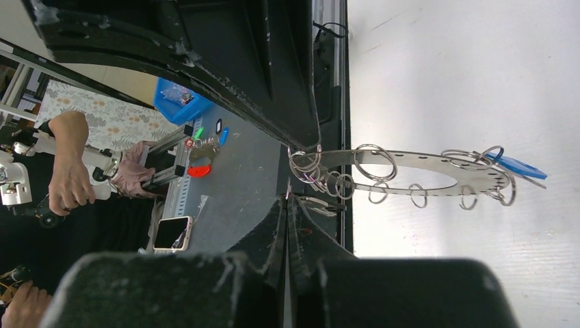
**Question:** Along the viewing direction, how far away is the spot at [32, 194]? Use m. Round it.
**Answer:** The depth is 0.70 meters.

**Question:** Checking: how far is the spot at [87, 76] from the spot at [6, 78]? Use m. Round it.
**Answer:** That's roughly 0.64 meters.

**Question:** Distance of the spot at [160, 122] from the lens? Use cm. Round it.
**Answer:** Around 255 centimeters.

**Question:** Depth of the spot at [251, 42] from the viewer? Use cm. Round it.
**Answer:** 13 centimeters, roughly.

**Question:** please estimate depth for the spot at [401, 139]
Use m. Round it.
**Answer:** Around 0.39 meters.

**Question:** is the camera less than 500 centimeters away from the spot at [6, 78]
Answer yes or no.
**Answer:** Yes.

